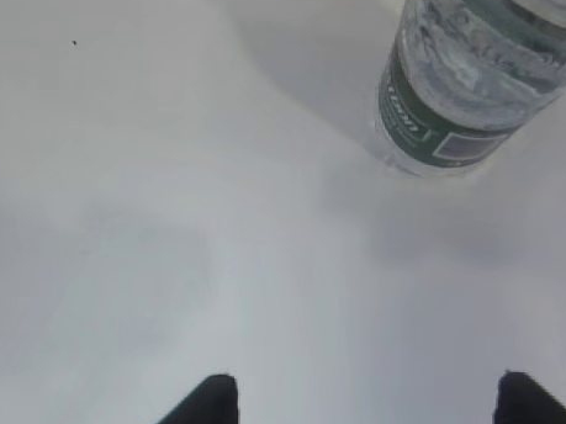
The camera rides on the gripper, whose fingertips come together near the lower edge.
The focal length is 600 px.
lateral gap from the gripper to the bottle = right: 3 cm
the bottle above/below tool axis (wrist cam) = up: 7 cm
fingertips to the bottle along approach axis = 7 cm
